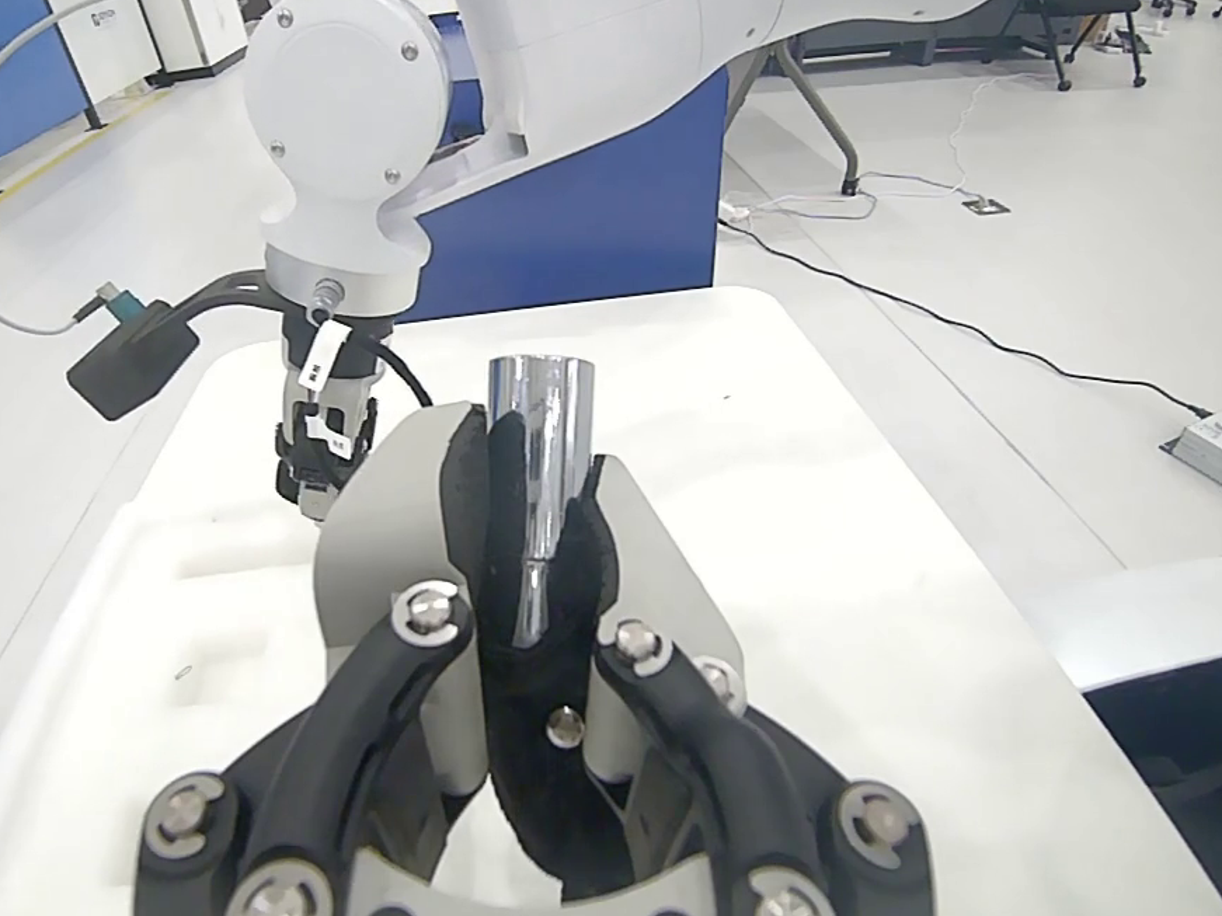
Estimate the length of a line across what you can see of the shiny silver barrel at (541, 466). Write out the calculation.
Physical size ≈ 5.3 cm
Edge pixels: (541, 355), (541, 637)
Size in the image = 637 − 355 = 282 px
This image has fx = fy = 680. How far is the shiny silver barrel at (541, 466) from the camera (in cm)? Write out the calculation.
Depth = focal length × physical size / size in the image = 680 × 5.3 / 282 = 12.8 cm
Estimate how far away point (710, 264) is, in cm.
74.9
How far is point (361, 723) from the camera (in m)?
0.079
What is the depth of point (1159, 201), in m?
2.222
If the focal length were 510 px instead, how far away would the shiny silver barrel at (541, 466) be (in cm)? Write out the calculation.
Depth = focal length × physical size / size in the image = 510 × 5.3 / 282 = 9.6 cm
